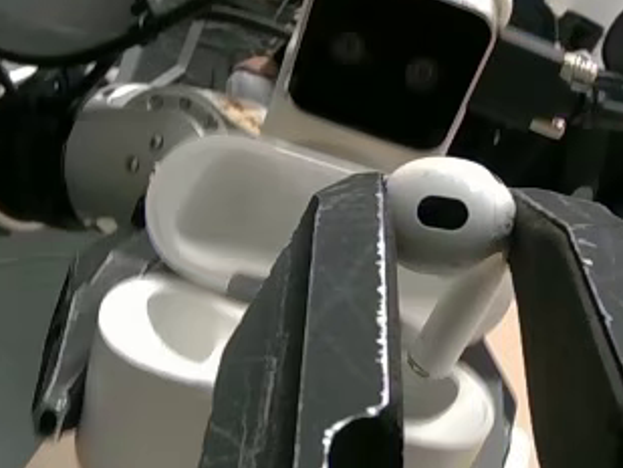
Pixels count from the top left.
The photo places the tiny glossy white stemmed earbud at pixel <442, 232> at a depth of 9.7 centimeters.
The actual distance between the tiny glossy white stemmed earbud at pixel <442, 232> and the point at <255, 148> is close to 7.5 centimeters.
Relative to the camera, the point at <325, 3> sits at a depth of 16.6 centimeters.
